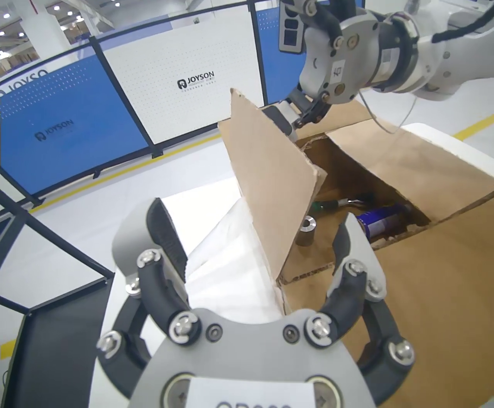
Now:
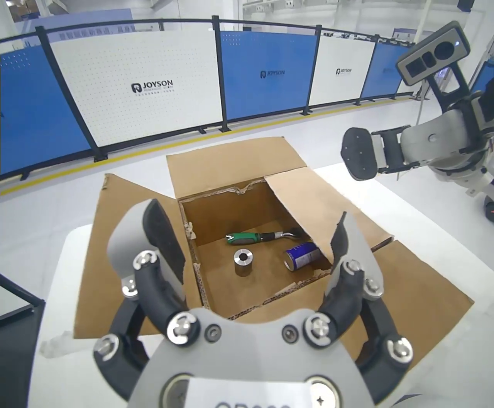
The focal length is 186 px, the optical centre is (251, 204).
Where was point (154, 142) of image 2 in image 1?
[200, 135]
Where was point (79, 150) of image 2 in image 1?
[138, 149]
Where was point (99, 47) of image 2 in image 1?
[146, 49]
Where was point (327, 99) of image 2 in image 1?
hidden
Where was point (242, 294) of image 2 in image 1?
[305, 264]
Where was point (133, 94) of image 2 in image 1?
[179, 91]
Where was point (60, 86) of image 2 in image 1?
[118, 91]
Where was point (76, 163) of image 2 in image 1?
[137, 161]
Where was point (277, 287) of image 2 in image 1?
hidden
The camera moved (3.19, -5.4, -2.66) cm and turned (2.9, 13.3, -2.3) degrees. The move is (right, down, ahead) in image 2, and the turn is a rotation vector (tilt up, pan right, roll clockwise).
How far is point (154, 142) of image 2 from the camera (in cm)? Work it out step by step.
In image 1: (200, 135)
Lens distortion: small
Without the rotation = (200, 135) rotated by (-2.9, -13.3, 2.3) degrees = (154, 137)
Shift in y = 137 - 142 = -5 px, too small to triangulate
Depth: about 221.7 cm
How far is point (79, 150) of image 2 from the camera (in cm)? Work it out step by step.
In image 1: (138, 149)
Lens distortion: too large to triangulate
Depth: about 184.2 cm
